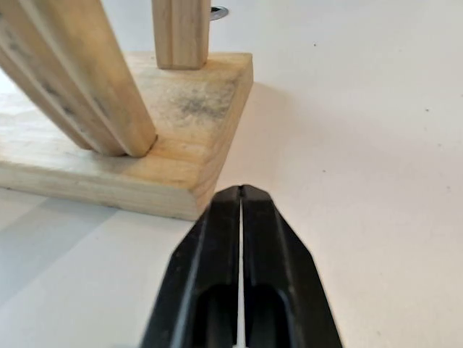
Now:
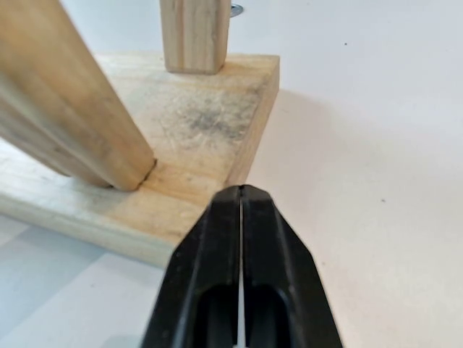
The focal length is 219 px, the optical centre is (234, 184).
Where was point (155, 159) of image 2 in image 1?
moved
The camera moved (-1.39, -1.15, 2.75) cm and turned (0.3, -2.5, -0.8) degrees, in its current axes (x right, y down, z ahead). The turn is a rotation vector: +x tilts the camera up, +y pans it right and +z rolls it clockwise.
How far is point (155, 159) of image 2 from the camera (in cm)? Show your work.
In image 1: it moved, so can't triangulate
Depth ≈ 11.2 cm
